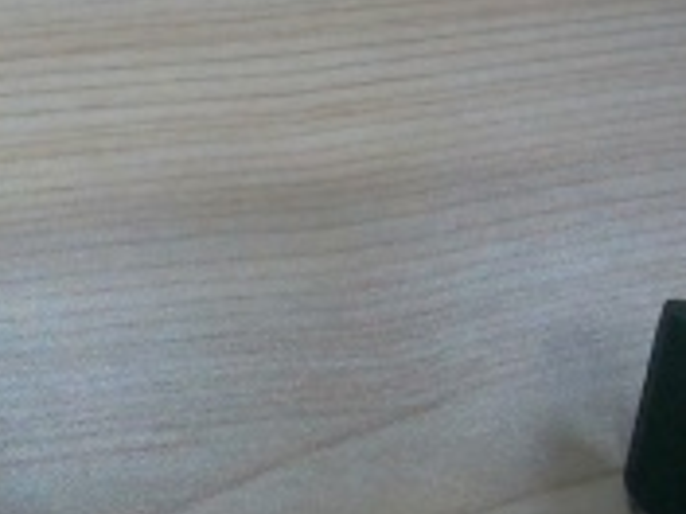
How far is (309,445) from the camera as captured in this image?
0.449 ft

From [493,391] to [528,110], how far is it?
5.9 cm

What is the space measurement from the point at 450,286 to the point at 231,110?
5.2 cm

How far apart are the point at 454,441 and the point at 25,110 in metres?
0.096

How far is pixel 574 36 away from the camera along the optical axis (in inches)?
7.35

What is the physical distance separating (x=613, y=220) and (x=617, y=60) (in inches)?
1.48

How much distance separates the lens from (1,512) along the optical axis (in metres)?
0.121

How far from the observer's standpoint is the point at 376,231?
0.157 meters

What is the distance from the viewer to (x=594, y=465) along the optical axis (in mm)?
146

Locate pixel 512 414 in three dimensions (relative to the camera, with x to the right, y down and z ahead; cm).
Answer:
(2.8, 2.7, 14.7)

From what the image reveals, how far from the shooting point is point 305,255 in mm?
151

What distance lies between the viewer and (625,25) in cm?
19.1

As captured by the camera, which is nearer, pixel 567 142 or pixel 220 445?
pixel 220 445

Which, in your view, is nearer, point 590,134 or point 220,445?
point 220,445

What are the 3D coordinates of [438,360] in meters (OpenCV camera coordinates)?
(0.016, 0.018, 0.148)

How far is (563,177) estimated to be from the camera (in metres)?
0.170

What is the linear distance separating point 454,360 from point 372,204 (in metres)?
0.032

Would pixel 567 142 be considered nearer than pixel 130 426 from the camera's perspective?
No

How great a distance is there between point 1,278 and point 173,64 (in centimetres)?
5.4

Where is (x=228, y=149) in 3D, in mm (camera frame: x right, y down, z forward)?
(-22, -20, 157)

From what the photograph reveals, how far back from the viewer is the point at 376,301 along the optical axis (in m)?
0.150
